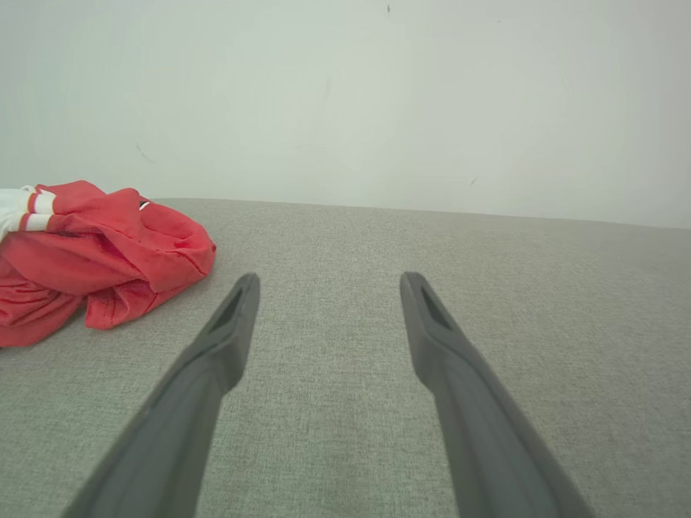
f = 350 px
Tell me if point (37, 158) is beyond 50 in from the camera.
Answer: No.
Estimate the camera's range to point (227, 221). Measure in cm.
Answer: Around 40.4 cm.
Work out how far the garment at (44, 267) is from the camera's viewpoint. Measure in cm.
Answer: Around 21.2 cm.
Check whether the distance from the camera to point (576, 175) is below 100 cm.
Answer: Yes.
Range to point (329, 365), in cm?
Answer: Depth: 22.9 cm.
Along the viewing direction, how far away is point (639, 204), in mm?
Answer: Its depth is about 669 mm.
